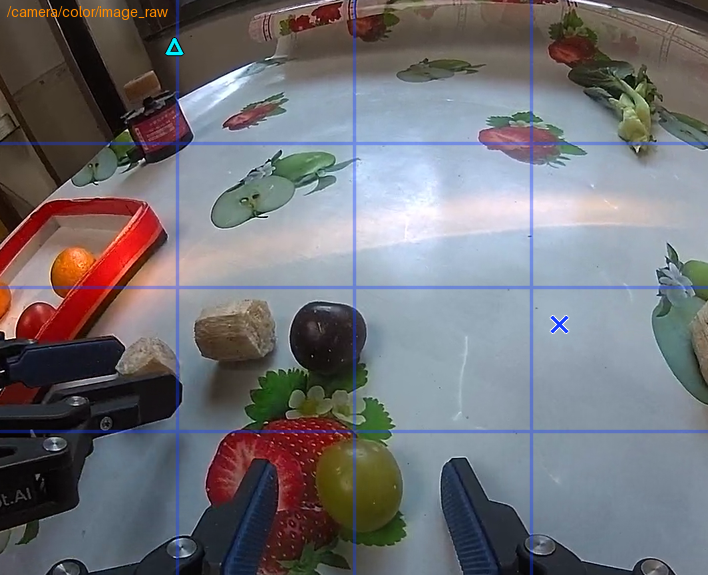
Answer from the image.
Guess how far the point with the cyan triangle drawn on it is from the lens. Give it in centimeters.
The camera is 161.8 cm from the point with the cyan triangle drawn on it.
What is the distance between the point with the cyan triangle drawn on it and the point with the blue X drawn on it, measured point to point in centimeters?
I get 213.3 cm.
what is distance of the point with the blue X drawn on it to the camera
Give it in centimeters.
15.0 cm or so.
